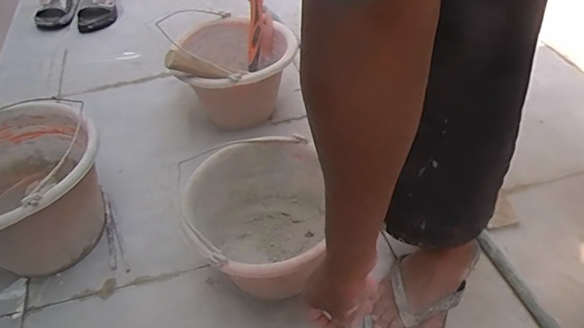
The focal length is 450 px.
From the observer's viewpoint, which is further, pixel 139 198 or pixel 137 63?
pixel 137 63

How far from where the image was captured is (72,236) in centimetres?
77.7

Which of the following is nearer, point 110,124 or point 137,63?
point 110,124

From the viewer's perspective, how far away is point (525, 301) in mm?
658

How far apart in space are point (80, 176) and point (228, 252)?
0.854 ft

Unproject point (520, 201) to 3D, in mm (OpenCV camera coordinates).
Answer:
(380, 63, 775)

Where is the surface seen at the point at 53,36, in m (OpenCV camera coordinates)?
(-0.698, -0.373, 1.287)

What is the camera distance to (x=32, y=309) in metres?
0.69

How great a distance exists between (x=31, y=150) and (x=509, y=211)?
2.765 ft

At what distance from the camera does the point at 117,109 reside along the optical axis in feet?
3.40

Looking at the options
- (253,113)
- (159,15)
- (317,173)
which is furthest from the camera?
(159,15)

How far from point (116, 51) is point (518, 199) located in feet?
3.36

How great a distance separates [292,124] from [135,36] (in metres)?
0.60

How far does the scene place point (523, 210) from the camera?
763 millimetres

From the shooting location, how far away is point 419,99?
1.112ft

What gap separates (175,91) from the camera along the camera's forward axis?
3.533 ft

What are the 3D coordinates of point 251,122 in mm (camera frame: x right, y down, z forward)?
(-89, -91, 988)

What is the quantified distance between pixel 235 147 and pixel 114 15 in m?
0.90

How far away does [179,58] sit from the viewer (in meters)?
0.80

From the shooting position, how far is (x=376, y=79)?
33.1 cm

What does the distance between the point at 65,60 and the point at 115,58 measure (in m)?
0.16

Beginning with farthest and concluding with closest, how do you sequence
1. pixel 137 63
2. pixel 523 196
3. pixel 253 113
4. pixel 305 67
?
1. pixel 137 63
2. pixel 253 113
3. pixel 523 196
4. pixel 305 67

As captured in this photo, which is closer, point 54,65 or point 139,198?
point 139,198
